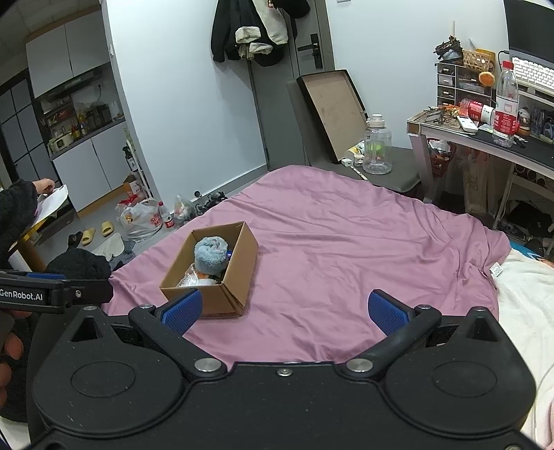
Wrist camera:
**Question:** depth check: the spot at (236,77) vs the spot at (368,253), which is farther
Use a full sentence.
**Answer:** Ranking the spot at (236,77) and the spot at (368,253) by depth, the farther comes out as the spot at (236,77).

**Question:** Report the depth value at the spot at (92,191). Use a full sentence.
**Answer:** The photo places the spot at (92,191) at a depth of 2136 mm.

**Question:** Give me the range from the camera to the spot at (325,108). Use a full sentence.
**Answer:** The estimated depth of the spot at (325,108) from the camera is 1030 mm.

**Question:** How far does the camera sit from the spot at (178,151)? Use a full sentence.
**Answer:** Looking through the camera, the spot at (178,151) is about 1547 mm away.

